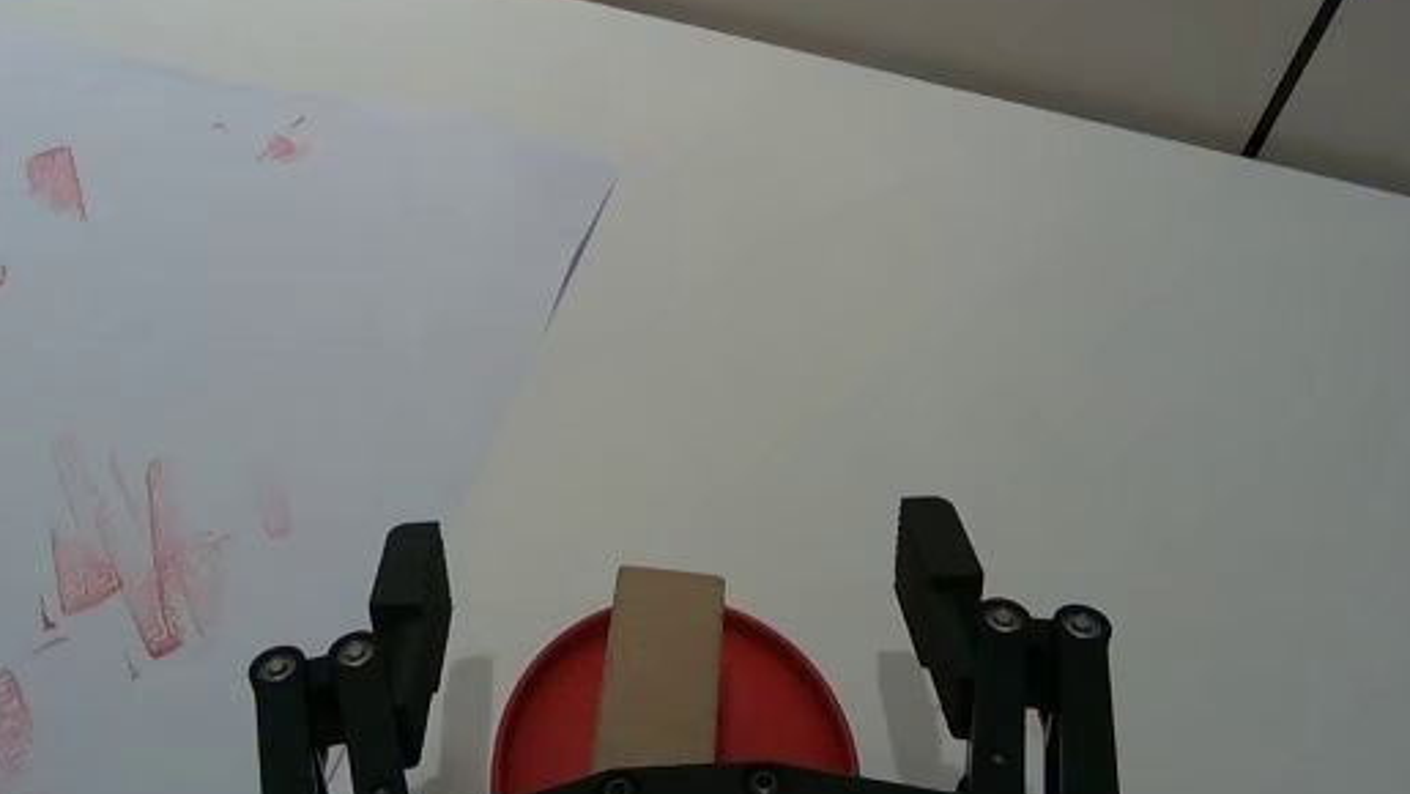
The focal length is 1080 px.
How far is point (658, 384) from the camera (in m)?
0.259
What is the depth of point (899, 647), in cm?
21.6
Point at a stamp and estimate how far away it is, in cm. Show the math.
Position in the image: (663, 666)
Opposite edges: (606, 668), (720, 675)
Size in the image = sqrt((720 - 606)^2 + (675 - 668)^2) = 114 px
Physical size ≈ 1.8 cm
Depth = focal length * physical size / size in the image = 1080 * 1.8 / 114 = 17.1 cm
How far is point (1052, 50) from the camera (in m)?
0.334
